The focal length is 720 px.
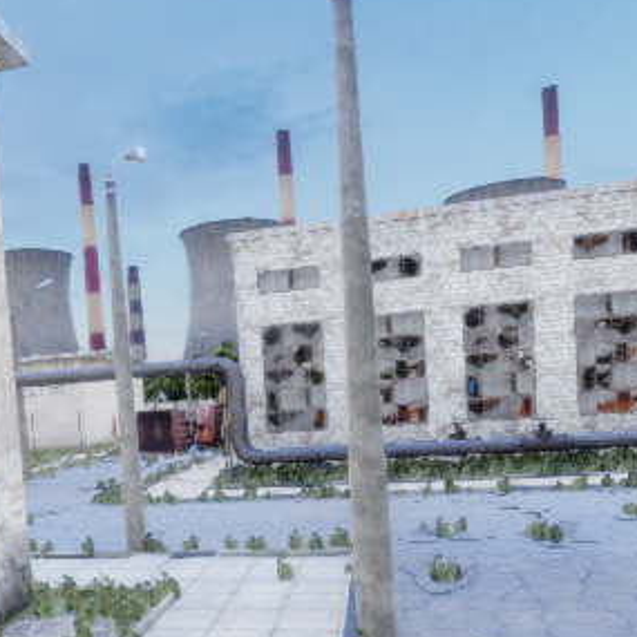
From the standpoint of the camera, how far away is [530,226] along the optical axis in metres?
34.3

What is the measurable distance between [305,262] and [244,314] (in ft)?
12.0

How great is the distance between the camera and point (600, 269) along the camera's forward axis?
33.9 m

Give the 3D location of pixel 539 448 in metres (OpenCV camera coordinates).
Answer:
(8.22, 5.20, 29.00)

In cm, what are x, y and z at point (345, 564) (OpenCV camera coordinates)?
(54, 510, 1448)

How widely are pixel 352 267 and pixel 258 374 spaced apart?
25180 mm

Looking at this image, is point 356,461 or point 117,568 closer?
point 356,461

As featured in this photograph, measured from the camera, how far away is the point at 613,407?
118 ft

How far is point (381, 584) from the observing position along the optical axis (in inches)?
365

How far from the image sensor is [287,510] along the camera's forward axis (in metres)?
21.7

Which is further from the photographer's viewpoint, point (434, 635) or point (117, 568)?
point (117, 568)

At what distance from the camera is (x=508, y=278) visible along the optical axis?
3415 centimetres

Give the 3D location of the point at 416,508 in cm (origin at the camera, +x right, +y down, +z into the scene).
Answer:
(278, 564, 2115)

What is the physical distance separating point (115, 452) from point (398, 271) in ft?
75.1

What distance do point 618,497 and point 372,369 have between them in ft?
49.5

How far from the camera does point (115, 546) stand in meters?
17.0

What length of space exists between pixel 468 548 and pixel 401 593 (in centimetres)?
381

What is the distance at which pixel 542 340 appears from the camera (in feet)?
111

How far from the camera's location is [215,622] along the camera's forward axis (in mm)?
10722

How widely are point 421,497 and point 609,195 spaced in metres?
17.4
